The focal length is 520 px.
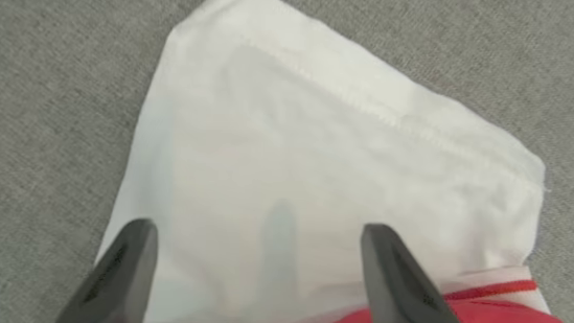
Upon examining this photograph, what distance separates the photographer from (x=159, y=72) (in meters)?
0.160

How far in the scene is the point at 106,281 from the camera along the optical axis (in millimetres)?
86

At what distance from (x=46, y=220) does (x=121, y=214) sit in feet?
0.078

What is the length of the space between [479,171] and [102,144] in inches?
4.88

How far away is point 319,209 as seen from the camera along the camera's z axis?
16.8 cm

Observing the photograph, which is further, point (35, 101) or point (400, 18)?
point (400, 18)

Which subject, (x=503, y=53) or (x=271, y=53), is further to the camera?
(x=503, y=53)

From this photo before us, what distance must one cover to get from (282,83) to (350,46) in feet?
0.087

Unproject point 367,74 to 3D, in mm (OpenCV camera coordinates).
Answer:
(26, -28, 175)

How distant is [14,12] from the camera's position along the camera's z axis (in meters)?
0.153

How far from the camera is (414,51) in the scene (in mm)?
184

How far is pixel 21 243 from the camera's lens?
153 mm

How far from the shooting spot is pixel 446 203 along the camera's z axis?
17.5 cm

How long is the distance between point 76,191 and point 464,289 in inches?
5.08

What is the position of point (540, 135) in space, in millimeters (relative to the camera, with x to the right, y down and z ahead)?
(91, -9, 196)

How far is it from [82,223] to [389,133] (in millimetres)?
104

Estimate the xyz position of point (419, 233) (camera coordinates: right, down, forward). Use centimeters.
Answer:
(4.3, 2.4, 17.3)

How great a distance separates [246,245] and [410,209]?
0.055 metres

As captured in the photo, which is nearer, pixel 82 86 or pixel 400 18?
pixel 82 86

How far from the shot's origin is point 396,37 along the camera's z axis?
0.183 m

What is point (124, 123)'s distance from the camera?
16.0 cm
